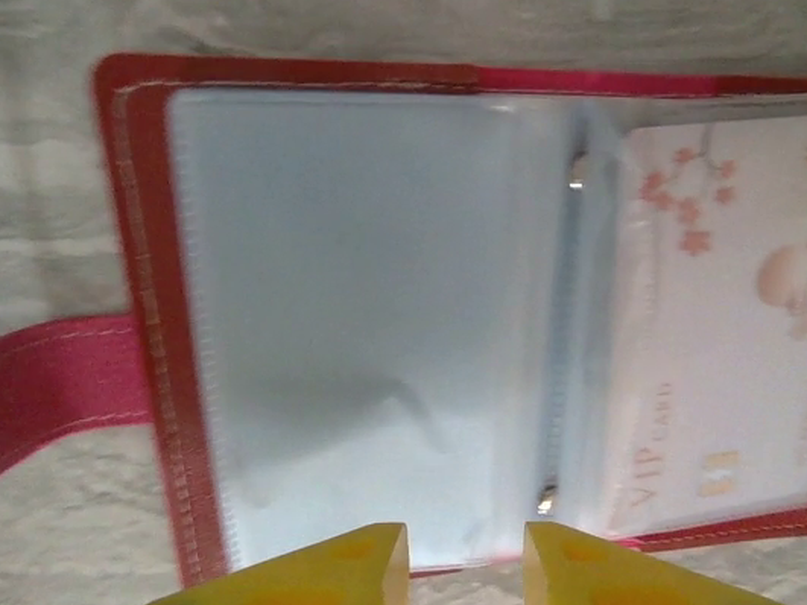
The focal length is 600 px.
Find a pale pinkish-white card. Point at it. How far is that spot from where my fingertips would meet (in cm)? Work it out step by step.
Where the fingertips would meet: pixel (465, 555), depth ≈ 9.3 cm
Pale pinkish-white card: pixel (739, 315), depth ≈ 11.9 cm
Forward = object depth - fingertip depth = 11.9 - 9.3 = 2.6 cm
Right of the fingertips ≈ 5.5 cm
Down from the fingertips ≈ -3.8 cm
Total distance = √(forward² + right² + down²) = √(2.6² + 5.5² + (-3.8)²) = 7.2 cm
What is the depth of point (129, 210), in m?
0.10
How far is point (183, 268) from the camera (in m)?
0.10
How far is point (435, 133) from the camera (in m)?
0.10
